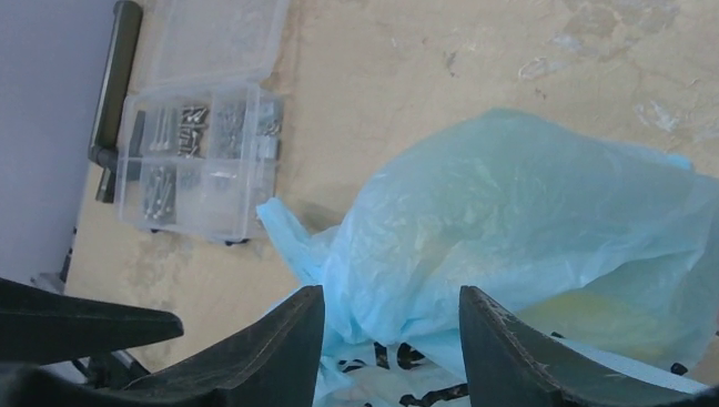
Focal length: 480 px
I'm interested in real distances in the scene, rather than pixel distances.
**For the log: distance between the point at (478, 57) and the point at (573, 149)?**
0.15 metres.

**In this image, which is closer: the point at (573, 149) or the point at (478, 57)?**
The point at (573, 149).

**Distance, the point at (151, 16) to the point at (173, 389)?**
0.61 metres.

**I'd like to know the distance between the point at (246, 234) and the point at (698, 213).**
0.34 metres.

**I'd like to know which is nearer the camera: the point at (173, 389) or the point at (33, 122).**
The point at (173, 389).

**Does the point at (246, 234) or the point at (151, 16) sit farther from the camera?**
The point at (151, 16).

